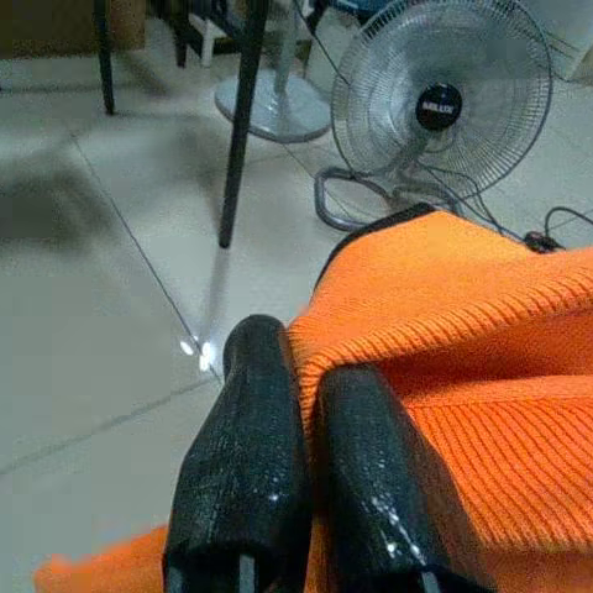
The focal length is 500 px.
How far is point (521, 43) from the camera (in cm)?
101.5
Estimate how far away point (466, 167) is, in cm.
115.5
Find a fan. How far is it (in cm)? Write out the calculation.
Position in the image: (440, 106)
Edges: (332, 114), (546, 114)
Apparent size = 546 − 332 = 214 px
Physical size ≈ 45.2 cm
Distance = focal length × physical size / apparent size = 500 × 45.2 / 214 = 105.6 cm
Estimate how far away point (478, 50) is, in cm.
102.5
